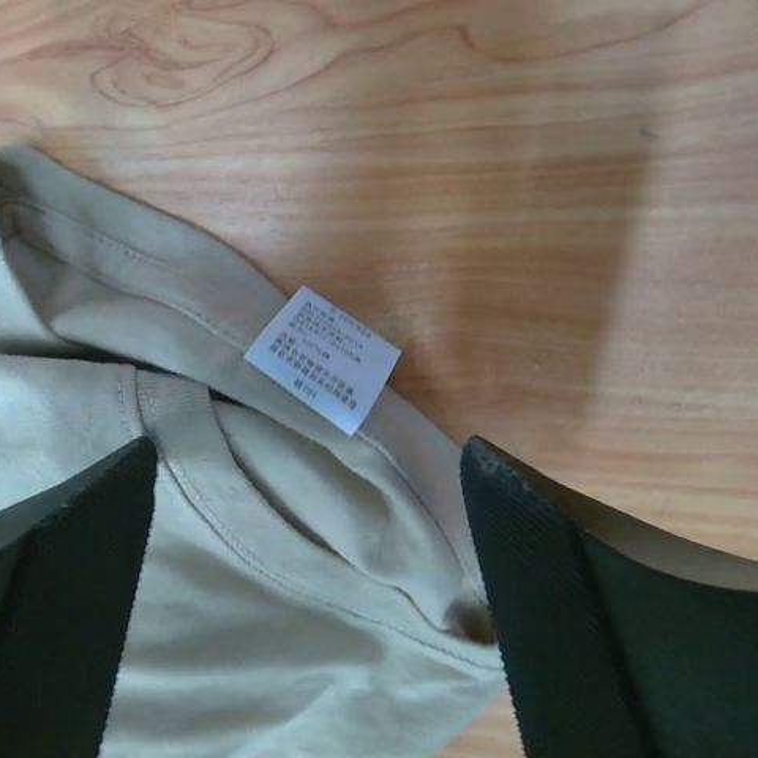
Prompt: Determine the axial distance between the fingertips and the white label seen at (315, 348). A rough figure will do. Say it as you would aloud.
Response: nineteen millimetres

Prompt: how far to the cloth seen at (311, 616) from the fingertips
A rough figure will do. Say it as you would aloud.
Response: fifty-eight millimetres

